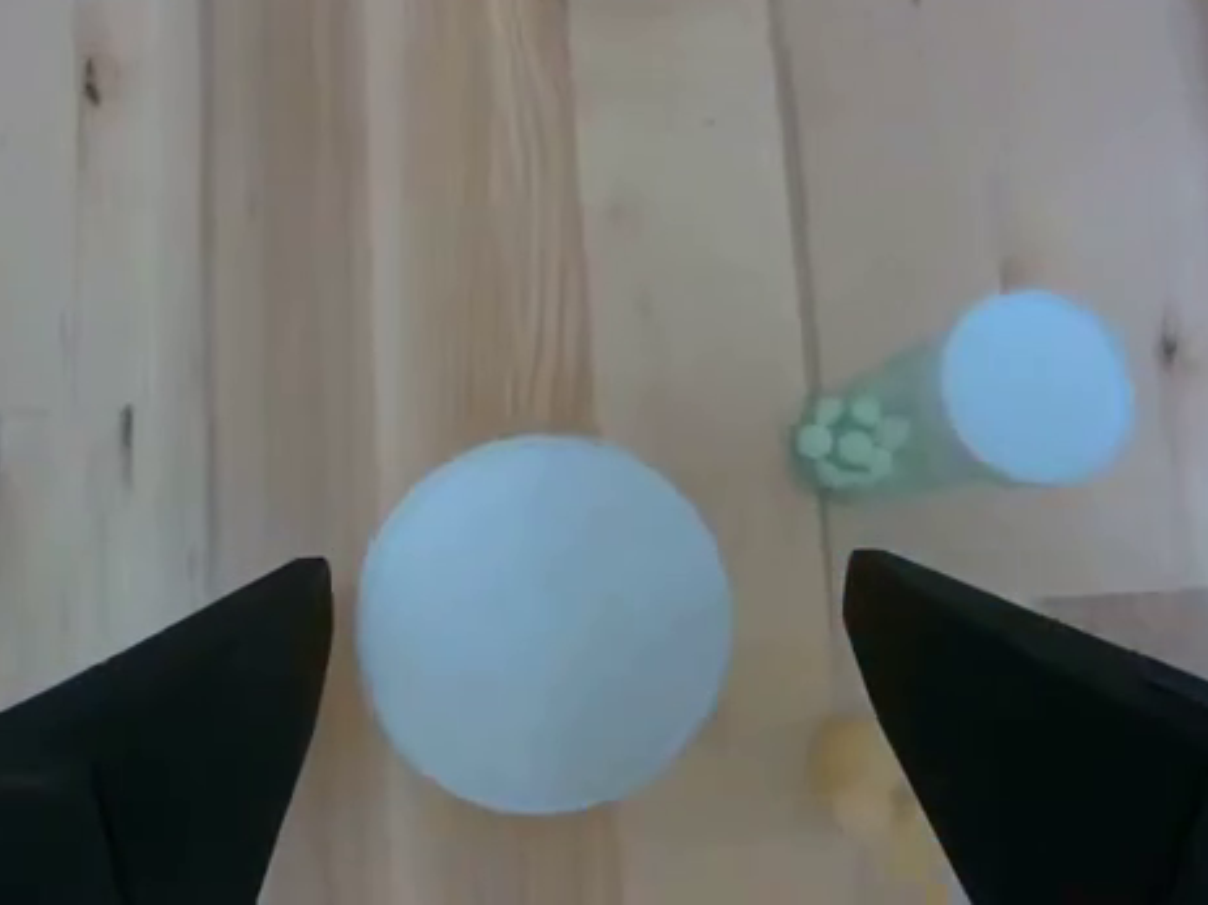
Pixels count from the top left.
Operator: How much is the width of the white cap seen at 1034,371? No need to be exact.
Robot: Edge to edge, the white cap seen at 1034,371 spans 3 cm.
